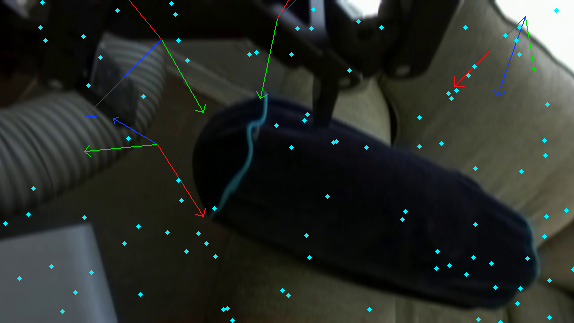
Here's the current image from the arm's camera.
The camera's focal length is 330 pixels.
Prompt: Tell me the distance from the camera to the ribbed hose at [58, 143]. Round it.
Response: 40 centimetres

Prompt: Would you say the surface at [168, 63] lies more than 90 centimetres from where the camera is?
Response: Yes

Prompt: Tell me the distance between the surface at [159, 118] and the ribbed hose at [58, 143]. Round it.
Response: 82 centimetres

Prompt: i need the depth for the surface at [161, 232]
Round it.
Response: 101 centimetres

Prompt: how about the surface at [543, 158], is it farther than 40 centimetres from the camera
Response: Yes

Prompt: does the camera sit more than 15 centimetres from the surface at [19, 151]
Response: Yes

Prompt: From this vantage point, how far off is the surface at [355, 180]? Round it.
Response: 30 centimetres

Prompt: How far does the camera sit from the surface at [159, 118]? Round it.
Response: 119 centimetres

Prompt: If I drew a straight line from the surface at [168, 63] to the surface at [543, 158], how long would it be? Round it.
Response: 122 centimetres

